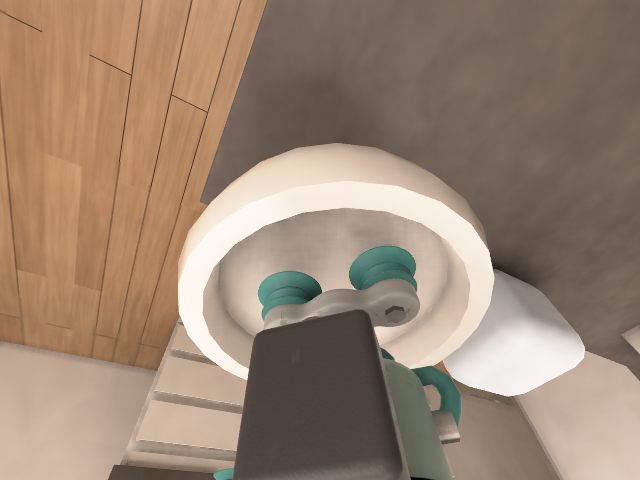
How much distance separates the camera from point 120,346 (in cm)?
196.2

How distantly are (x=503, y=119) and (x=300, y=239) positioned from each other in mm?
247

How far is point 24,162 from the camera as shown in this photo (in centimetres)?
118.0

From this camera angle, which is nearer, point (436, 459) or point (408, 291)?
point (436, 459)

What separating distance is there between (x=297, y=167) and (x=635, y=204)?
444mm

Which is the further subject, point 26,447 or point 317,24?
point 26,447

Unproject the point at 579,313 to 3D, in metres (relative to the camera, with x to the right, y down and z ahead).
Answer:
(0.419, 0.119, 0.476)

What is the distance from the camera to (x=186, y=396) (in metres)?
1.440

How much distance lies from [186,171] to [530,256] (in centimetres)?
123.2

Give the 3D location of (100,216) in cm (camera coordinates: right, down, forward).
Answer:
(-100.4, -10.8, 134.9)

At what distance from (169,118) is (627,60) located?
4.028 feet

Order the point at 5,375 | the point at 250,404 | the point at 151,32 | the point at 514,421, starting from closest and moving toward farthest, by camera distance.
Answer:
1. the point at 250,404
2. the point at 151,32
3. the point at 5,375
4. the point at 514,421

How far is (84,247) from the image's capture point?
145.1 cm

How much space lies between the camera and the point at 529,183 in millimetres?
323

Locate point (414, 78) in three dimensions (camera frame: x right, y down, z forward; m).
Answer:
(0.081, -0.139, 0.254)

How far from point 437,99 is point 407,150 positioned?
0.165 feet

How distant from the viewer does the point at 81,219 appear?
53.29 inches

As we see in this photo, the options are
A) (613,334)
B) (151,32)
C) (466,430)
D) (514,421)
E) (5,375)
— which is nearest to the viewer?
(613,334)

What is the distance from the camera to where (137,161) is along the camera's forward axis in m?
1.201

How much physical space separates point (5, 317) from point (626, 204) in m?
2.653

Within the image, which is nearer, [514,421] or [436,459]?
[436,459]

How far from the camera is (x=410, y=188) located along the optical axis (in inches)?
4.70

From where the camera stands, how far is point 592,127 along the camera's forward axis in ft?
0.946
